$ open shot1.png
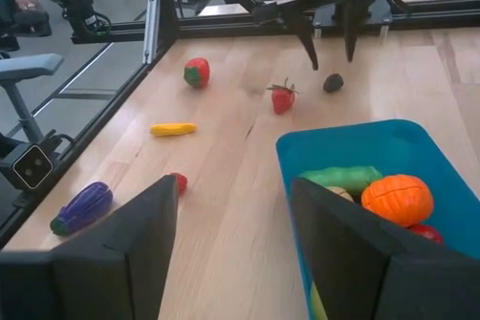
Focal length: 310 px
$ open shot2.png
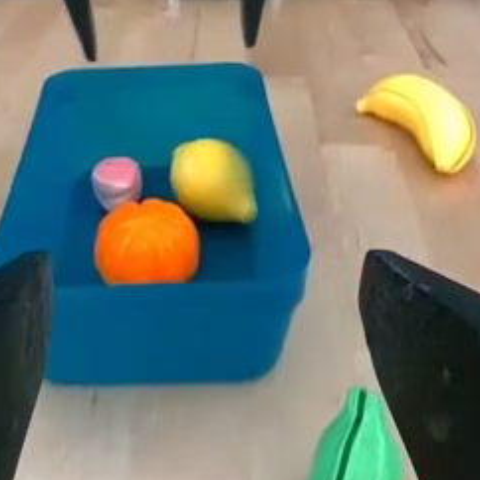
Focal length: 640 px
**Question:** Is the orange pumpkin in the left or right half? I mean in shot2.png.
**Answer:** Left.

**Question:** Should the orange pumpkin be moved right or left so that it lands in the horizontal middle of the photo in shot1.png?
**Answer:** Left.

